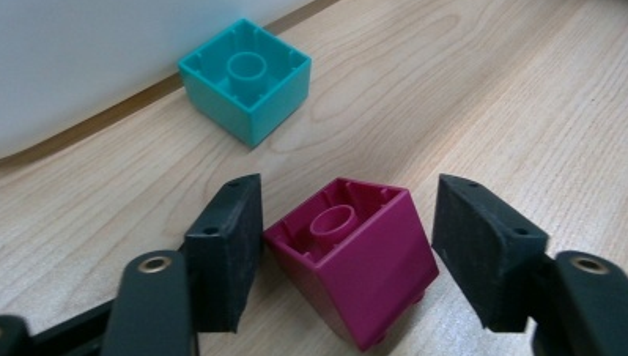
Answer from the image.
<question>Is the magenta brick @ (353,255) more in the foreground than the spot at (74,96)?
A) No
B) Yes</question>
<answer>B</answer>
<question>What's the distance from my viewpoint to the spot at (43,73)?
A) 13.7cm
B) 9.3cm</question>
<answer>B</answer>
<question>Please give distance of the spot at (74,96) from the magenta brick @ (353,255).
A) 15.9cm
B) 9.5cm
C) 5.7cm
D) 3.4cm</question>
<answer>B</answer>
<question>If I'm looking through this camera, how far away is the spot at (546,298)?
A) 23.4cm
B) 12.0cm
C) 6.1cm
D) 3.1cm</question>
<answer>C</answer>
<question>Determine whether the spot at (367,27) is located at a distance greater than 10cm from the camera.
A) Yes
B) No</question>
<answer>A</answer>
